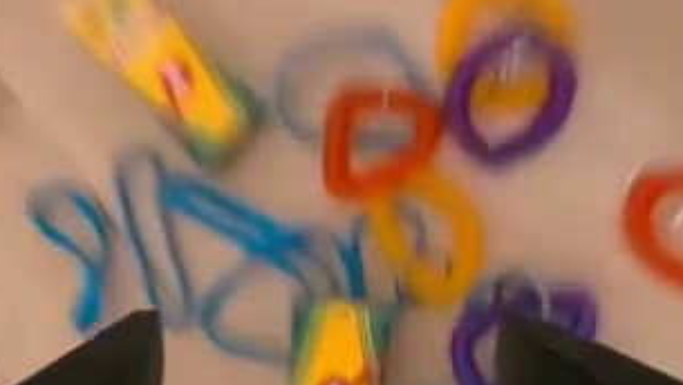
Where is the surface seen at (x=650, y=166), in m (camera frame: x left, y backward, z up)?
(-0.115, -0.284, 0.009)

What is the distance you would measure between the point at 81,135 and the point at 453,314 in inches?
7.14

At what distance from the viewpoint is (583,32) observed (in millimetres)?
295

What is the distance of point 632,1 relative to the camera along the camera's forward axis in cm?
29.4

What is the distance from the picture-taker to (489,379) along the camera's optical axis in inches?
11.06

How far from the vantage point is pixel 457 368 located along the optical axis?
28.4 cm

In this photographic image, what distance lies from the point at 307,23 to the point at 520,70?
90 mm

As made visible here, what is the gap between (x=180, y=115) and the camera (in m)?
0.304

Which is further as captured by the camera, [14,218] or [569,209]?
[14,218]

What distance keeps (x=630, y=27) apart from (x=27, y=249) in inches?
10.63

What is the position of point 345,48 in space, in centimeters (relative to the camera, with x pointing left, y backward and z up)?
(-0.1, -30.9, 6.0)

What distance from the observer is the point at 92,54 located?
1.073 feet

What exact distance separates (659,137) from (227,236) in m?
0.173

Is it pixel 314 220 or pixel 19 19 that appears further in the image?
pixel 19 19

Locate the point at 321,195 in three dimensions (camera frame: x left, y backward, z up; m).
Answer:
(0.009, -0.301, -0.002)

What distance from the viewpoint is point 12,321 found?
0.315 metres

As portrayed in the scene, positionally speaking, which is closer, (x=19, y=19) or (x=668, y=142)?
(x=668, y=142)

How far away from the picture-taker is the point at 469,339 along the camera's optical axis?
285 mm

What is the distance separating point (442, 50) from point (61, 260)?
189 mm

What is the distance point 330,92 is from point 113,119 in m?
0.099

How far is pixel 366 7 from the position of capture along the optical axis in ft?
1.017
